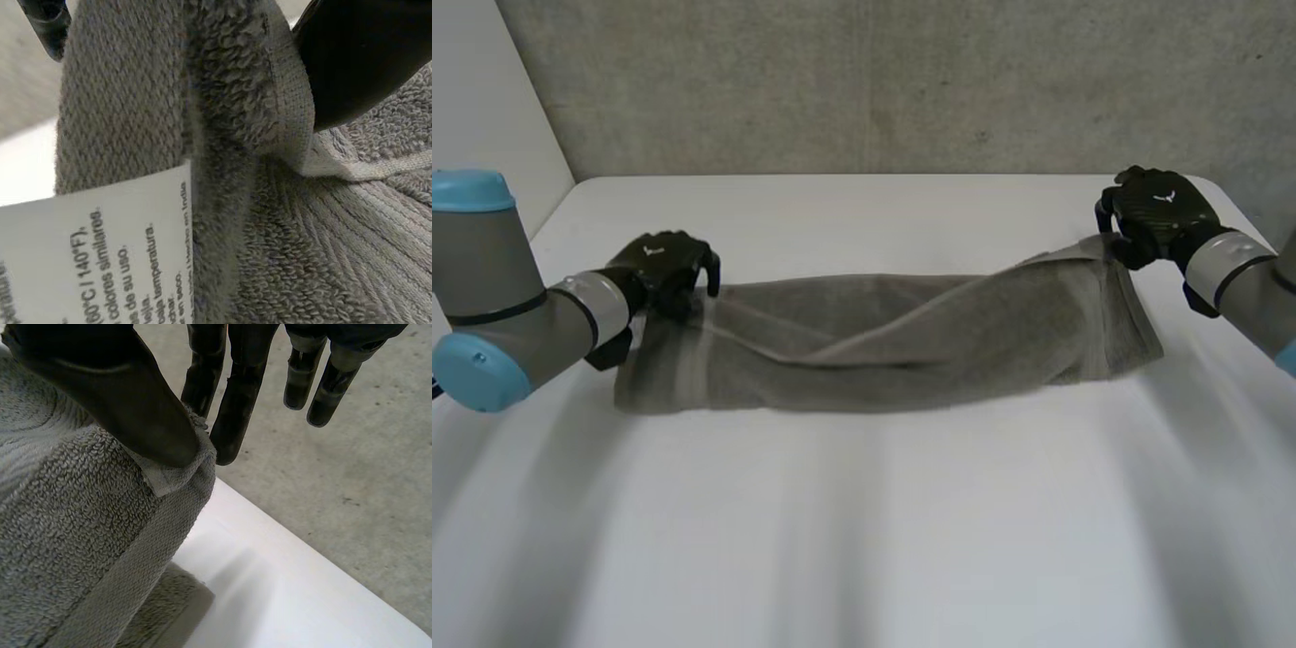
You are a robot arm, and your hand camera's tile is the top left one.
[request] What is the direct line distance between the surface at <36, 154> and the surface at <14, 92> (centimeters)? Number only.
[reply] 10.9
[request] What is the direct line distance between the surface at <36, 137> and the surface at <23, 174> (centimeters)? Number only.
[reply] 9.3
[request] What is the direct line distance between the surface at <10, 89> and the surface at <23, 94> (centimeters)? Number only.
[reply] 1.5
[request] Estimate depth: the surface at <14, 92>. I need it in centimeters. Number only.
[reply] 50.7
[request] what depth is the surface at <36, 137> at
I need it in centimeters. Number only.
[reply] 49.4
